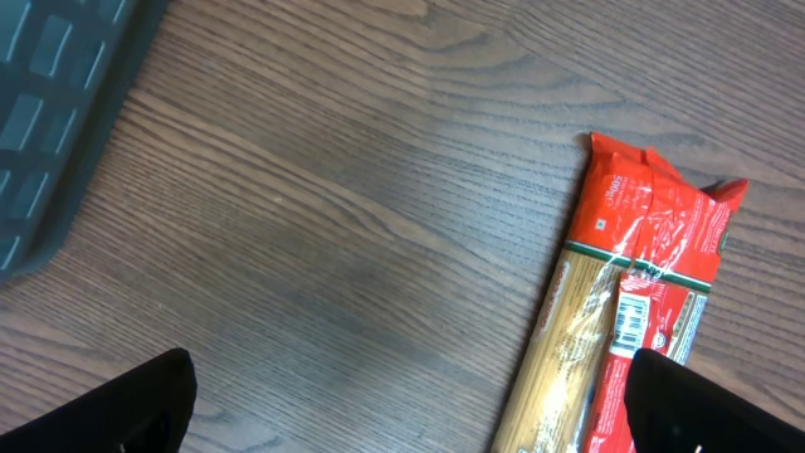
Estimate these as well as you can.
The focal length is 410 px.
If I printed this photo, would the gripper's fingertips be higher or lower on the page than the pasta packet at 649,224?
Lower
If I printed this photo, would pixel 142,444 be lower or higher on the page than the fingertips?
Lower
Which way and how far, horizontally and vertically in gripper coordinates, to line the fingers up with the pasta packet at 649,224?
13.0 cm right, then 2.1 cm down
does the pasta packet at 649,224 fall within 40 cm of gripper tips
Yep
